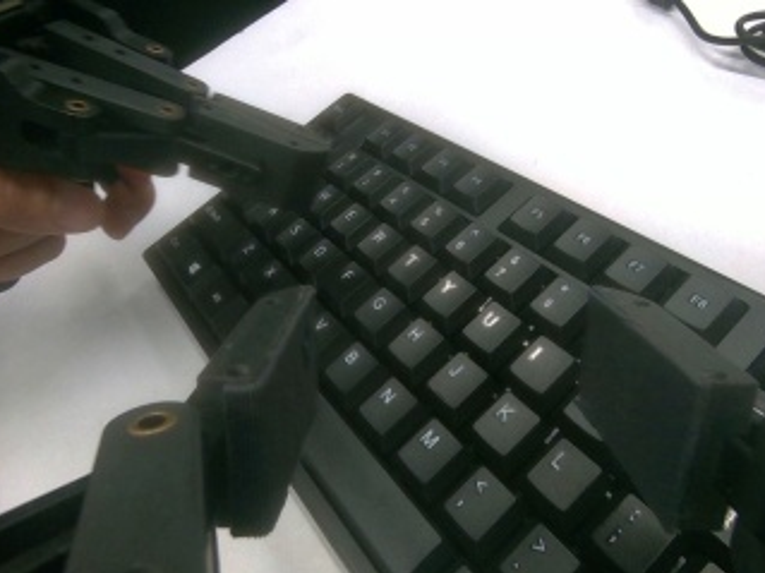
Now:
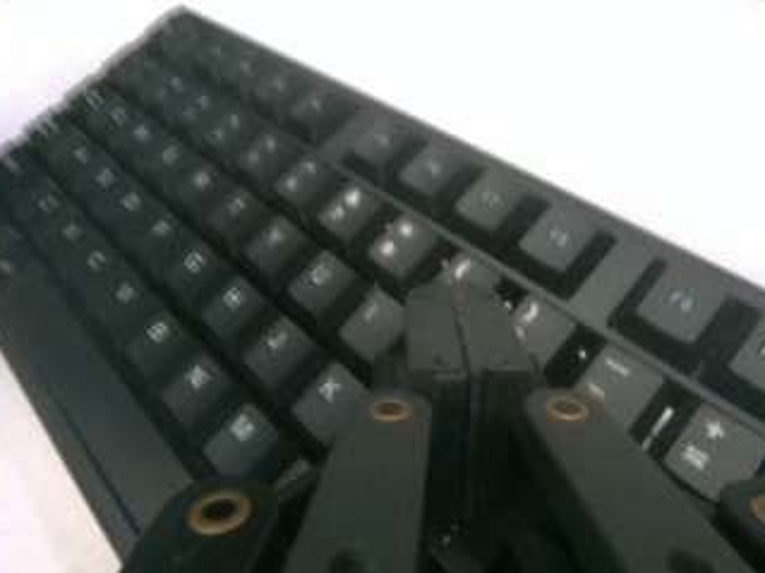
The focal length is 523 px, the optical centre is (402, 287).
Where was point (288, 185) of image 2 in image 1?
[457, 246]
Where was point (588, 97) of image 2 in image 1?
[710, 183]
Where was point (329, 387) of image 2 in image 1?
[504, 411]
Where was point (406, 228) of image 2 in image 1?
[564, 288]
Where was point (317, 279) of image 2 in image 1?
[489, 324]
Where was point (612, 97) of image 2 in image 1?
[733, 184]
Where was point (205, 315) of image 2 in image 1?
[391, 347]
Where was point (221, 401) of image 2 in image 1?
[410, 415]
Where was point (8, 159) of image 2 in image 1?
[213, 213]
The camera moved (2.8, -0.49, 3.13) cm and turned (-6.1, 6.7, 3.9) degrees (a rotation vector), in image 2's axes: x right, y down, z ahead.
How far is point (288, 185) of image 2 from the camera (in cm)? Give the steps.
In image 1: (457, 246)
Lens distortion: small
Without the rotation = (457, 246) rotated by (6.1, -6.7, -3.9) degrees = (391, 188)
Disparity in x = 391 - 288 = 103 px
Pixels from centre = 391 - 402 = -11 px
Depth = (focal length * move right - pixels from centre * move ahead) / disparity = (523 * 2.8 - (-11) * 3.13) / 103 = (1464.4 - (-34.43)) / 103 = 1498.83 / 103 = 14.6 cm
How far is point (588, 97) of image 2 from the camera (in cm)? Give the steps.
In image 1: (710, 183)
Lens distortion: small
Without the rotation = (710, 183) rotated by (6.1, -6.7, -3.9) degrees = (631, 113)
Disparity in x = 631 - 588 = 43 px
Pixels from centre = 631 - 402 = 229 px
Depth = (focal length * move right - pixels from centre * move ahead) / disparity = (523 * 2.8 - 229 * 3.13) / 43 = (1464.4 - 716.77) / 43 = 747.63 / 43 = 17.4 cm
